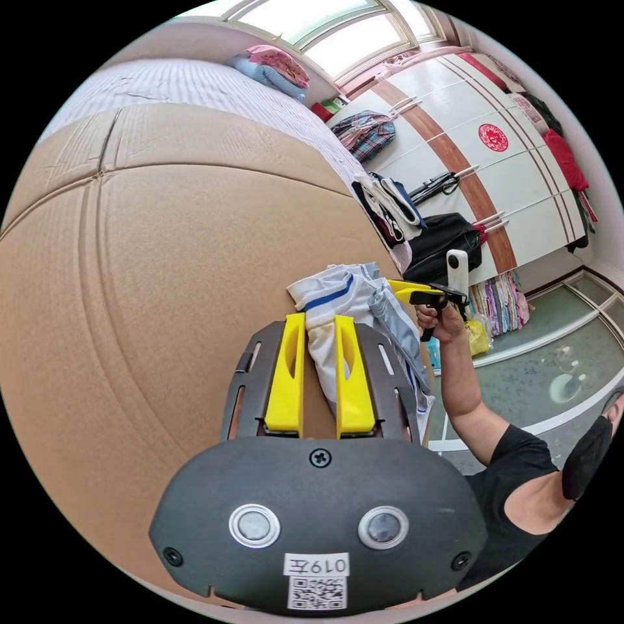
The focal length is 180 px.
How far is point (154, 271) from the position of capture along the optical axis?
0.135m

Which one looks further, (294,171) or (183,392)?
(294,171)

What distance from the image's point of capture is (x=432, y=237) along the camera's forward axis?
167.4 cm

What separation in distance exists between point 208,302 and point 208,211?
0.433 ft

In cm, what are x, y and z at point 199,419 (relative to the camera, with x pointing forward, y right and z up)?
(12.7, -10.2, -9.1)

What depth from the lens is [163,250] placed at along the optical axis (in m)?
0.146

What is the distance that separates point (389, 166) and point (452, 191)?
32.39 inches

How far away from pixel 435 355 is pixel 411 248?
132.5cm

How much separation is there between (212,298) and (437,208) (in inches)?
96.36

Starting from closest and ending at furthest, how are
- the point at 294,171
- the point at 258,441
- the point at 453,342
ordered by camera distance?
1. the point at 258,441
2. the point at 453,342
3. the point at 294,171

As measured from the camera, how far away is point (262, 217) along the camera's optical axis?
0.262m

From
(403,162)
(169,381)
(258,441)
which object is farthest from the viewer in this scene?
(403,162)

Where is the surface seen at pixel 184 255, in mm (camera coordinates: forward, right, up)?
(162, -140, 66)

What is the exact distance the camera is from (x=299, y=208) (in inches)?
13.60

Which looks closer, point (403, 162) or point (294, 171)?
point (294, 171)

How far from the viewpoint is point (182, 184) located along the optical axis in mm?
173

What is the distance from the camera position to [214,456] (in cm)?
4.3

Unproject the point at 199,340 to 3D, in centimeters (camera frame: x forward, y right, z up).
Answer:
(15.3, -10.8, -2.3)

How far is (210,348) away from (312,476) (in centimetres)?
15.4

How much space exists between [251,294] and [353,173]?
3.956 feet

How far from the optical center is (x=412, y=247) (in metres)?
1.822

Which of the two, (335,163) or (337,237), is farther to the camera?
(335,163)

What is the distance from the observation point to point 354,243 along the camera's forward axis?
0.472 metres
